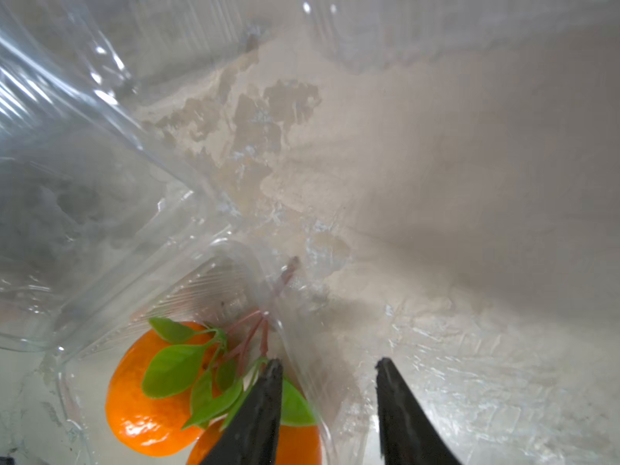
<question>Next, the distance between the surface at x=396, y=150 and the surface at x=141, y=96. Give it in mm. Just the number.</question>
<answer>203</answer>
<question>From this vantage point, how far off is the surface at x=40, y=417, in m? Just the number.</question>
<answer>0.312</answer>
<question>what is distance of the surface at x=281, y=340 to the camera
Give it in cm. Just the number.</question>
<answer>16.7</answer>
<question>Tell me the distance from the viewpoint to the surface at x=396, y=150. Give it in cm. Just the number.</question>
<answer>13.1</answer>
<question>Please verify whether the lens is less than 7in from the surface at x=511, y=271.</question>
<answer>Yes</answer>
